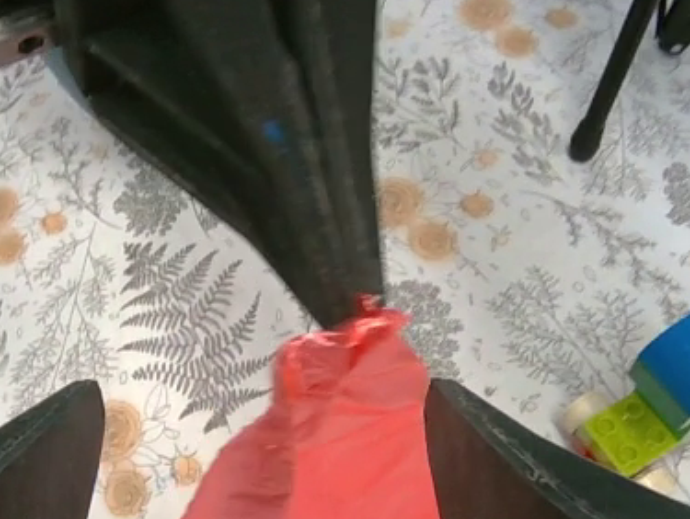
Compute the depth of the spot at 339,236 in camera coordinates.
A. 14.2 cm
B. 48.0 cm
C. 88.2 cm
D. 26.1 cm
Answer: A
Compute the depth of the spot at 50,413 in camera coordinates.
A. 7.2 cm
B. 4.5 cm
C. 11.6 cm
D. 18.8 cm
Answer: C
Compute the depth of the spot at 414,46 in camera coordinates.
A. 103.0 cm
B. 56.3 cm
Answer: B
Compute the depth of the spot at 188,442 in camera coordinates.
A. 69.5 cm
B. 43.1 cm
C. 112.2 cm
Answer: B
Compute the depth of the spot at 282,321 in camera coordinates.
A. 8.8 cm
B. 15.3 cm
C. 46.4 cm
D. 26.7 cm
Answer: C
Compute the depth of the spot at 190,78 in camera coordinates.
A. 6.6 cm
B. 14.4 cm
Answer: B
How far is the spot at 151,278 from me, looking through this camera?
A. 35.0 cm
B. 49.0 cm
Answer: B
